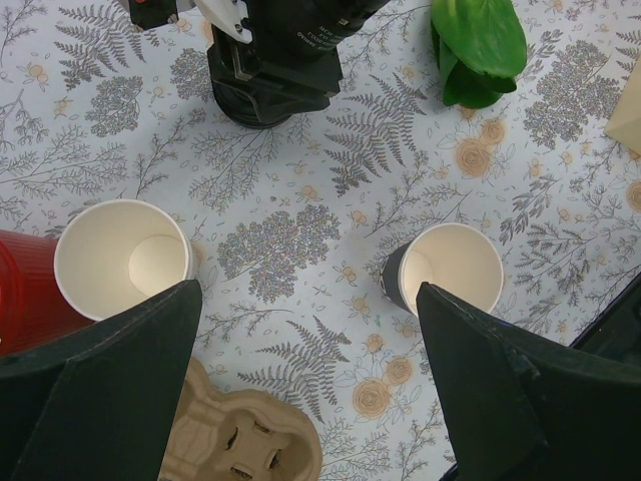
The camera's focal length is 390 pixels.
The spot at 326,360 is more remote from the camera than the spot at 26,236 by 9.9 cm.
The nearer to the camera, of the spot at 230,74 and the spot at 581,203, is the spot at 230,74.
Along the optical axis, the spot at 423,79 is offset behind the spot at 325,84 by 16.4 cm.
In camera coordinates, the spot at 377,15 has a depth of 44.9 cm.
